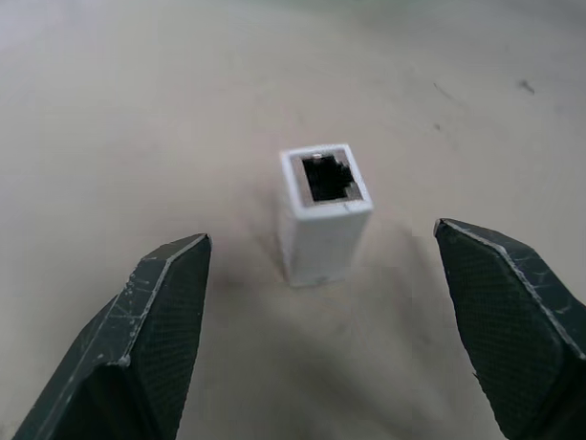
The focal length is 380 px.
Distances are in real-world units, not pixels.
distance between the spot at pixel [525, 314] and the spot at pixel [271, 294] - 2.4 in.
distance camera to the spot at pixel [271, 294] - 4.2 in.
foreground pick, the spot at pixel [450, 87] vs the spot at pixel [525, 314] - The spot at pixel [525, 314].
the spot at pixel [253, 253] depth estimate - 4.4 in.
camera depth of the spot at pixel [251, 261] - 4.3 in.
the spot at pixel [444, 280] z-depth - 4.2 in.
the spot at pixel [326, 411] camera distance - 3.5 in.
